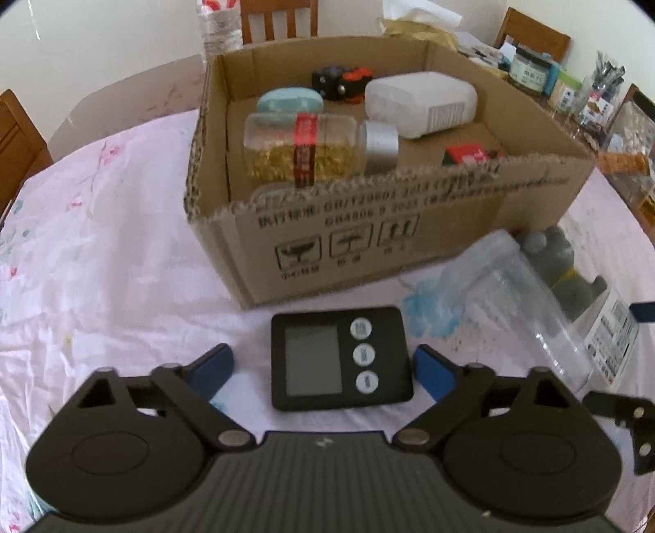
what is distance of the spot at pixel 449,447 to the camera
Answer: 5.4cm
Give me the range from the camera to the spot at pixel 97,251.
Answer: 18.2cm
Please give distance of the spot at pixel 129,315 from the spot at pixel 566,180.
Answer: 28.6cm
